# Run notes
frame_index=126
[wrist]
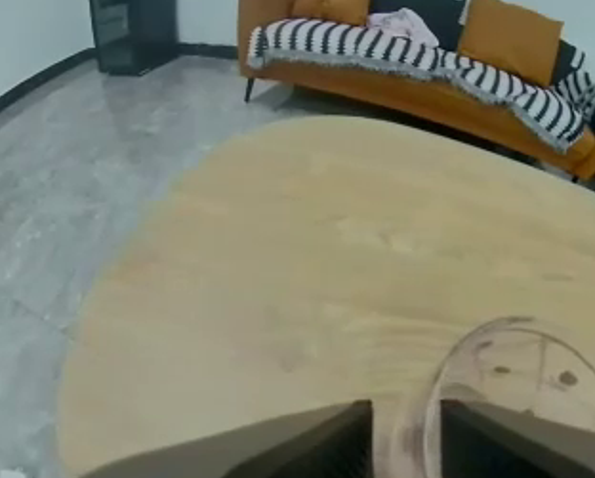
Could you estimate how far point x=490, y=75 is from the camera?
93.8 centimeters
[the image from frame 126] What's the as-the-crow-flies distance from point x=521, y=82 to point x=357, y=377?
145.8 centimeters
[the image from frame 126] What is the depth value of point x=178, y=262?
21.4 centimeters
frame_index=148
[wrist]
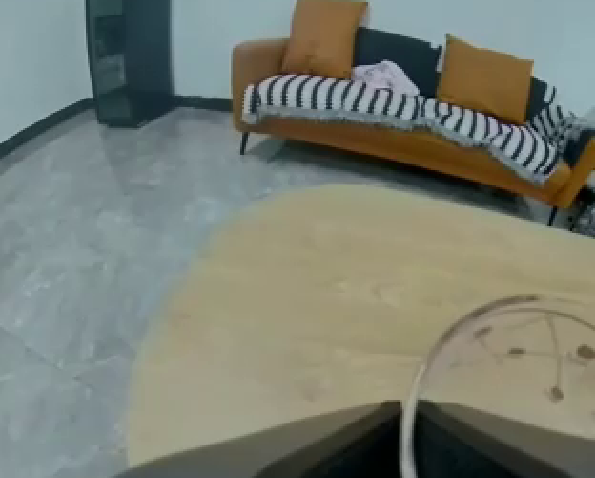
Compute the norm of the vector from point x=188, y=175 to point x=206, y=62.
103.2 centimeters
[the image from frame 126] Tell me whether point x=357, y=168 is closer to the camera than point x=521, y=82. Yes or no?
yes
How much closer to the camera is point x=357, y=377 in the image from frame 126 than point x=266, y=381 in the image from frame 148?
6.8 centimeters
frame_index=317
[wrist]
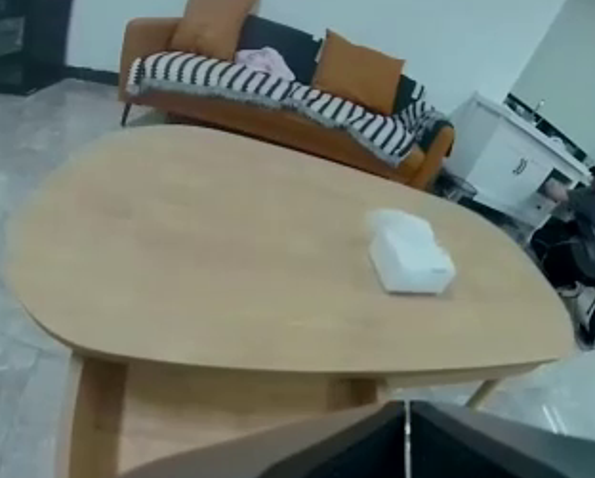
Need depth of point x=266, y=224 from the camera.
42.8 centimeters
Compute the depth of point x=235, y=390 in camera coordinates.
34.1 centimeters
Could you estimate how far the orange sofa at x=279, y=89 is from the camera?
141.8 centimeters
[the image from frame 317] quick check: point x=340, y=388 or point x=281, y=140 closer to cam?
point x=340, y=388
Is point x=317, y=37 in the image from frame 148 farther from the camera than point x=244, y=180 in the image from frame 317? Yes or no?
yes
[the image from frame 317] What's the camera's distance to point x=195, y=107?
139.3 centimeters
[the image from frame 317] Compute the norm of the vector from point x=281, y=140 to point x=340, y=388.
131.0 centimeters
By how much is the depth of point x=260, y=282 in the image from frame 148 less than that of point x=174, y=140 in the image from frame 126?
91.3 centimeters
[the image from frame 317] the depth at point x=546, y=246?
142.1 centimeters
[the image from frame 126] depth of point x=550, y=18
88.1 centimeters
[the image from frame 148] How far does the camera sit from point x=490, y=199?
129.9 centimeters
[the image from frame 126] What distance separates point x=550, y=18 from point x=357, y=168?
163.1 centimeters
